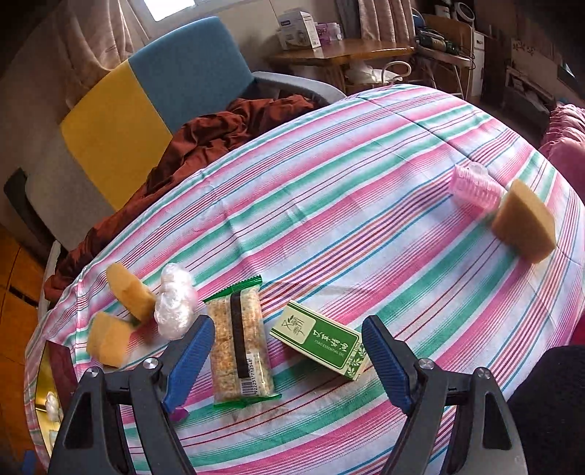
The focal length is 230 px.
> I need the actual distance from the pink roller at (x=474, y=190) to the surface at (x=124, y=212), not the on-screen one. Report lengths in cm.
Roughly 55 centimetres
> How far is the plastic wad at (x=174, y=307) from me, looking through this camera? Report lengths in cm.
Roughly 19 centimetres
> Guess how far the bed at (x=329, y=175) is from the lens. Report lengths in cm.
Roughly 26 centimetres
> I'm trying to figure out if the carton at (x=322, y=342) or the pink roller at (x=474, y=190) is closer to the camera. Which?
The carton
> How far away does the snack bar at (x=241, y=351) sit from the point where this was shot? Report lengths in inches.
Roughly 6 inches
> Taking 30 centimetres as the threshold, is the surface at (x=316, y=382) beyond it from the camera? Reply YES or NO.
NO
